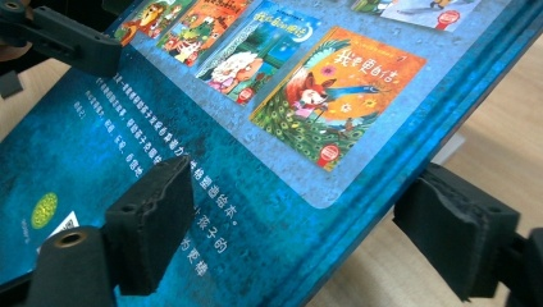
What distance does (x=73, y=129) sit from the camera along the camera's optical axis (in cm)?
15.7

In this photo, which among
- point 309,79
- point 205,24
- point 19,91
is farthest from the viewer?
point 19,91

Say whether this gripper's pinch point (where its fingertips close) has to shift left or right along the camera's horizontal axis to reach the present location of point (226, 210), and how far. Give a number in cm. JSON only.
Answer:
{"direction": "left", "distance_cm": 2.3}

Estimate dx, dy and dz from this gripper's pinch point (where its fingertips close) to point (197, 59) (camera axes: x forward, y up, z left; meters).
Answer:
(0.019, 0.051, 0.043)

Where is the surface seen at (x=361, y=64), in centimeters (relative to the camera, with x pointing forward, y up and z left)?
(9.1, 2.9, -3.0)

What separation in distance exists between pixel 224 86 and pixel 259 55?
19 millimetres

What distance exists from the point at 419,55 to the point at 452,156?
0.11 meters

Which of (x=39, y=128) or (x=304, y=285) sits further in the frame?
(x=39, y=128)

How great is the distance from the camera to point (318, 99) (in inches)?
3.61

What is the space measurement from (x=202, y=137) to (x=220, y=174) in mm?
19

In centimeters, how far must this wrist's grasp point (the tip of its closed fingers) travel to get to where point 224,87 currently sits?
4.3

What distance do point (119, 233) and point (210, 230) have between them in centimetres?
3.3

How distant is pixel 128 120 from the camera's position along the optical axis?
13.8 cm

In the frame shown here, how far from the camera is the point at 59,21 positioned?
5.61 inches

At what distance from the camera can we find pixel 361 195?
7.4cm

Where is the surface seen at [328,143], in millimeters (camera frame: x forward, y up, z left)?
(83, 3, -17)

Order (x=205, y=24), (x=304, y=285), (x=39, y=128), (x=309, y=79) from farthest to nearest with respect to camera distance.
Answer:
(x=39, y=128)
(x=205, y=24)
(x=309, y=79)
(x=304, y=285)

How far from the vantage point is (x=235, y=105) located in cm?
10.5

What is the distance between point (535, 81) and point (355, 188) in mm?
211

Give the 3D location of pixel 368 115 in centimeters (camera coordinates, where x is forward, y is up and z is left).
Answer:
(8.2, 1.1, -2.9)

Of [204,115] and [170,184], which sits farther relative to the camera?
[204,115]

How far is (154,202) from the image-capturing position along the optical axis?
6.5cm

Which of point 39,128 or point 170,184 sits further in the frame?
point 39,128

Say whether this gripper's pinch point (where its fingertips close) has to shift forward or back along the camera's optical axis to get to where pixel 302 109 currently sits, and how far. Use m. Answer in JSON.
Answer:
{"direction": "back", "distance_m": 0.020}

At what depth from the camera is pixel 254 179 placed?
0.09 metres

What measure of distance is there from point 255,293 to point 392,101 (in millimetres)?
67

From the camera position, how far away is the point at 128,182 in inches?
4.46
